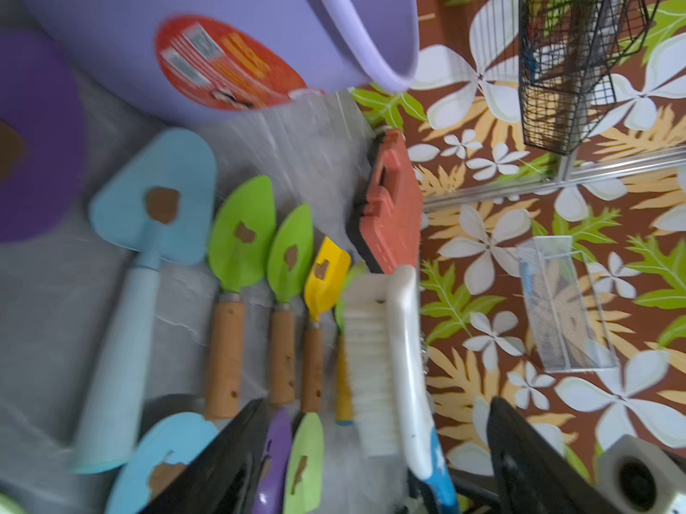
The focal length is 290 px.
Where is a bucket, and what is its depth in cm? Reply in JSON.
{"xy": [199, 61], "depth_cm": 15.1}
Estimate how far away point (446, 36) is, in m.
0.460
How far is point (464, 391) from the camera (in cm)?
73.6
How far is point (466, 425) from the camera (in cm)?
71.3
